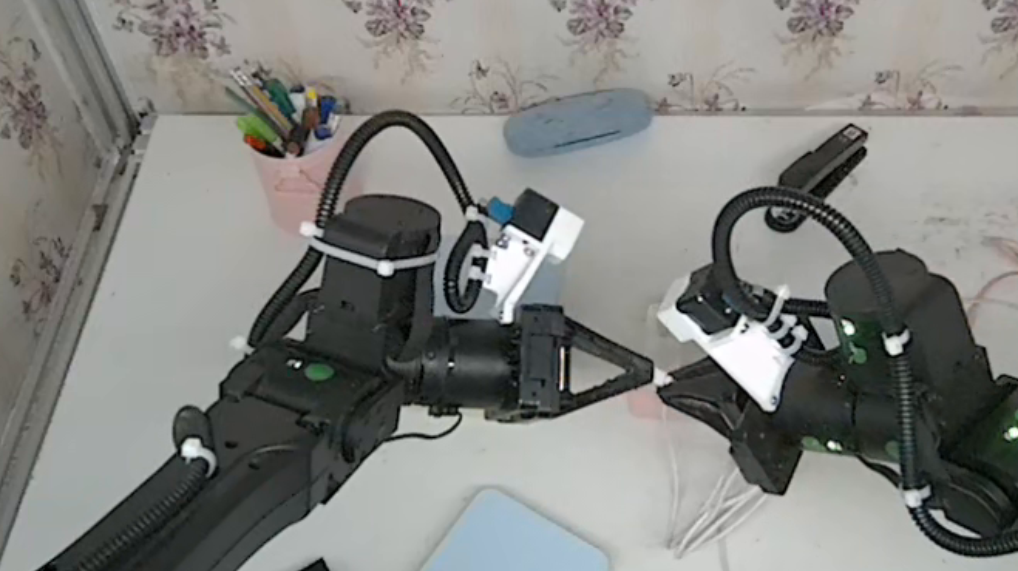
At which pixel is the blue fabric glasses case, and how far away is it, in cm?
(595, 116), 119.0 cm
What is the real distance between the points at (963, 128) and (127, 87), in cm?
90.2
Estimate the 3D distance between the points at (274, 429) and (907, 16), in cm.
83.8
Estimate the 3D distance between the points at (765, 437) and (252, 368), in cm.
29.7
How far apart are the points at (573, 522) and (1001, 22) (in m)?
0.684
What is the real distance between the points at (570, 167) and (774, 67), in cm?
24.9
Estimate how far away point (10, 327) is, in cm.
106.1
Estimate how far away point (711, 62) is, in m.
1.210
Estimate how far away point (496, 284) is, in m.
0.723
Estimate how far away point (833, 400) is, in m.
0.655
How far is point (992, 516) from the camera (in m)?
0.563
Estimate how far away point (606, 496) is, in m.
0.930
